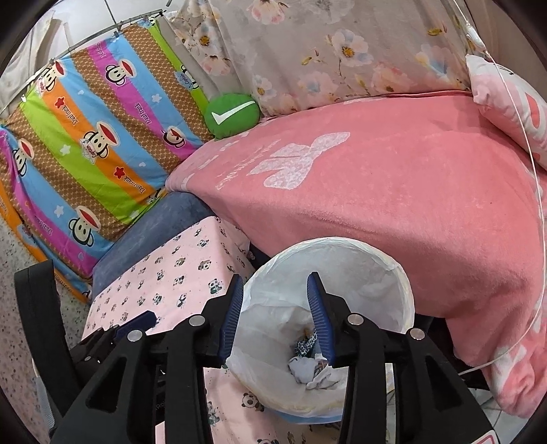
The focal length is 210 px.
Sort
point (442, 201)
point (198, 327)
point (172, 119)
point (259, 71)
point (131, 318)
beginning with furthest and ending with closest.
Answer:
point (172, 119)
point (259, 71)
point (131, 318)
point (442, 201)
point (198, 327)

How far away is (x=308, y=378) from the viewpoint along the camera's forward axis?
1.006 ft

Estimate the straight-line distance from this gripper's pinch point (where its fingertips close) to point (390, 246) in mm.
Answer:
209

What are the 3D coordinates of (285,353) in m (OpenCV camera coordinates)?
(0.020, 0.237, 0.359)

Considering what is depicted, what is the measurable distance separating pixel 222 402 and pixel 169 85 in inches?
55.93

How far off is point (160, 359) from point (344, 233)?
310 millimetres

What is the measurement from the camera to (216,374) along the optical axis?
9.08 inches

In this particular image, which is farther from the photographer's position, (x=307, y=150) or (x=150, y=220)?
(x=150, y=220)

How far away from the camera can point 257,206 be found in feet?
1.568

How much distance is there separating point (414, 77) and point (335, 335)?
85.9 centimetres

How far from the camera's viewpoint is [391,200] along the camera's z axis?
0.280 metres

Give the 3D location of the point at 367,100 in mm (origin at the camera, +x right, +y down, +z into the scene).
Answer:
(366, -510, 664)

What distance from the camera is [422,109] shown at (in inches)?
16.99

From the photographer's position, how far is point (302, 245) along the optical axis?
1.076ft

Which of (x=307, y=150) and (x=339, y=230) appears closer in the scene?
(x=339, y=230)

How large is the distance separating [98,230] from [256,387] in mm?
1155

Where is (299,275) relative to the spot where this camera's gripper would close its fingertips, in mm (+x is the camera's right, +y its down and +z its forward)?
(42, 42, 231)

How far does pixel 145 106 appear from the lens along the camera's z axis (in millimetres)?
867

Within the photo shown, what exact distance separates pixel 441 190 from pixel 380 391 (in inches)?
12.35

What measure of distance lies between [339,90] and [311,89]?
14.3cm

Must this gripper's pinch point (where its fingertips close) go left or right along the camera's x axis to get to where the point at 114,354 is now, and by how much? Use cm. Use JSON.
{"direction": "left", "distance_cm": 6.1}

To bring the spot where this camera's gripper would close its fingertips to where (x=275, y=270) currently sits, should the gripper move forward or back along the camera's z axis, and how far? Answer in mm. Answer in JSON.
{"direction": "forward", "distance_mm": 205}

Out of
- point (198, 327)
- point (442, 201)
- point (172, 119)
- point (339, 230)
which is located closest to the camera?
point (198, 327)

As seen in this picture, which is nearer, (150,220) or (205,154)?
(150,220)

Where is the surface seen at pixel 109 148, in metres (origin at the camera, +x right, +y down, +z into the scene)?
(-0.856, -0.422, 0.793)

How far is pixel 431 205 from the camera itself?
23.6 cm

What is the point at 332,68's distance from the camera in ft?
2.200
